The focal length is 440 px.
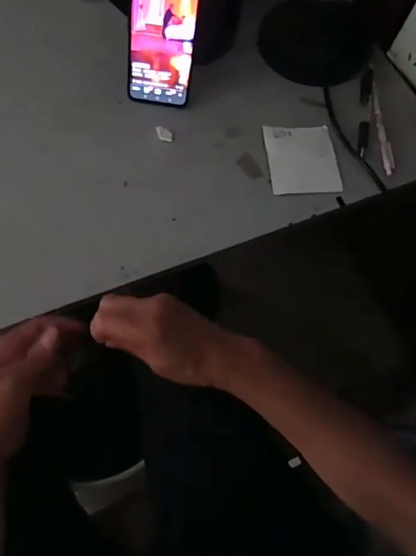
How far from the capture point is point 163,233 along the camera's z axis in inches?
19.31

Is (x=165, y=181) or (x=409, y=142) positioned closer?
(x=165, y=181)

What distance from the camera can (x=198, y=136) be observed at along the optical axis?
534mm

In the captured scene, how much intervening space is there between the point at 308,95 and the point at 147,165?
23.7 cm

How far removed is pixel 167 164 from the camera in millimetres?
518

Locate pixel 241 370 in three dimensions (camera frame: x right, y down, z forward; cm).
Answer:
(2.5, 7.5, 37.2)

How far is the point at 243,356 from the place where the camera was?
1.233ft

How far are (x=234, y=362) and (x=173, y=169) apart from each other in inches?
10.08

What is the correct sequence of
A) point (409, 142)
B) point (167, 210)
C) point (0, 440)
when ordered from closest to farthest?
point (0, 440) → point (167, 210) → point (409, 142)

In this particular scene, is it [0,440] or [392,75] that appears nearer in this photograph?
[0,440]

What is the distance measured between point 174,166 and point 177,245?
101mm

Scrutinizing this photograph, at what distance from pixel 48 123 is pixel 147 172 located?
15.9cm

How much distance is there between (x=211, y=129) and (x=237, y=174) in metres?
0.071

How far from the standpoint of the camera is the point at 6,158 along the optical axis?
0.520 m

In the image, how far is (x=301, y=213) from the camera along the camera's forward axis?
51.8 cm

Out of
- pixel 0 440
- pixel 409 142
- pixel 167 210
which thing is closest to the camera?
pixel 0 440

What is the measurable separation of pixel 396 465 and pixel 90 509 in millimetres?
383

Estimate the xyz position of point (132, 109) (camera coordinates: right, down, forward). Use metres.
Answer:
(-0.099, -0.217, 0.541)

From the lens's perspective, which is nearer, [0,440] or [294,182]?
[0,440]

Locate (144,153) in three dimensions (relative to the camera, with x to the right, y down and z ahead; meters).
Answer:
(-0.080, -0.153, 0.520)

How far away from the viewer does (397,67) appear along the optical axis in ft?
2.066

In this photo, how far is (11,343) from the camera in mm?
358

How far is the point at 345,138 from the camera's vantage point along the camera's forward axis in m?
0.559
